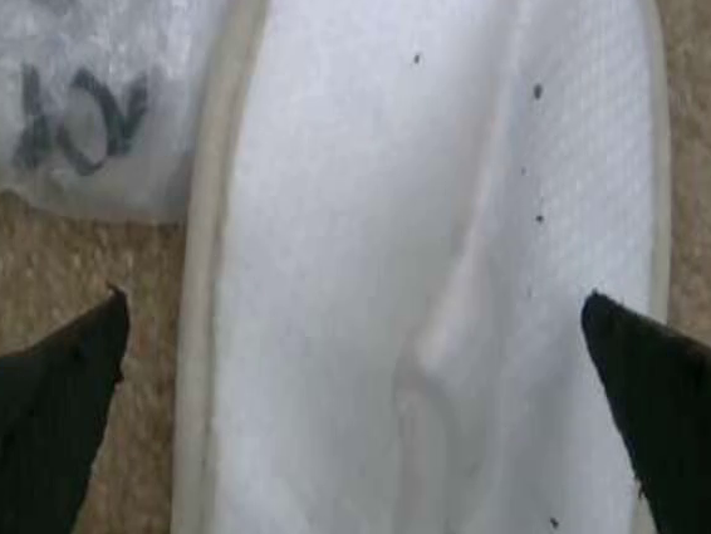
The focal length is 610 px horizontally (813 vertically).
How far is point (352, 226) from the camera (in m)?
0.121
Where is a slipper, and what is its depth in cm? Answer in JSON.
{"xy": [432, 313], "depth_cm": 11.5}
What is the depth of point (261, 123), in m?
0.125
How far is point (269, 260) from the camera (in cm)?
11.9
